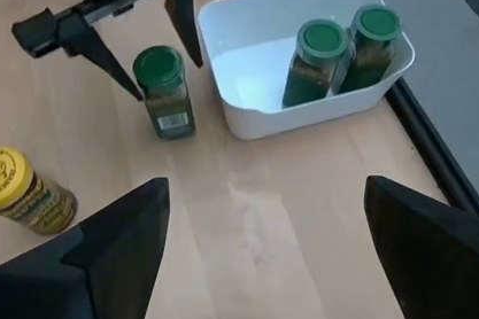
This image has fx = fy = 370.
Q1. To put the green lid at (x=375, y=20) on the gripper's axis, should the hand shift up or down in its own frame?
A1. Up

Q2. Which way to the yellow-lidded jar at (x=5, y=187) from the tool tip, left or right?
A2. Left

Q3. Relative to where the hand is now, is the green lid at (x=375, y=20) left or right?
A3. Right

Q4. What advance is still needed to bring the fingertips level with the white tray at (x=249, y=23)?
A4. 35 centimetres

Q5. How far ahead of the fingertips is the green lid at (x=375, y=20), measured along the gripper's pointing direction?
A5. 26 centimetres

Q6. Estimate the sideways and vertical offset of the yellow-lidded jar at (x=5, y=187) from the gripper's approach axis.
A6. Left: 18 centimetres, then down: 8 centimetres

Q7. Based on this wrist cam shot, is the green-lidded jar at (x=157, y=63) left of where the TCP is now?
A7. Yes

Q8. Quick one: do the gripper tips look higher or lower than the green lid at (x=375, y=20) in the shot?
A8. Lower

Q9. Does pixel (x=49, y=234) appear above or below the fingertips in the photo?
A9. Below

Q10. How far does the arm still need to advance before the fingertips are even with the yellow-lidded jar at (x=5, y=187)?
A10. 15 centimetres

